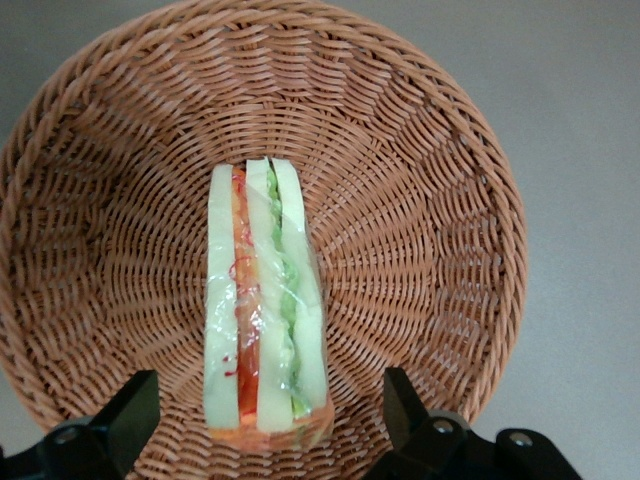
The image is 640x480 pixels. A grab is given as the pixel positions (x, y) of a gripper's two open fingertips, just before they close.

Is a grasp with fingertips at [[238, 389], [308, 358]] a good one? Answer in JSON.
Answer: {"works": false, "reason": "too_narrow"}

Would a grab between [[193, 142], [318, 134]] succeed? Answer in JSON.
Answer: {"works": false, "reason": "misses"}

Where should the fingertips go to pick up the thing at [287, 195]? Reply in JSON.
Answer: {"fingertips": [[186, 323], [347, 302]]}

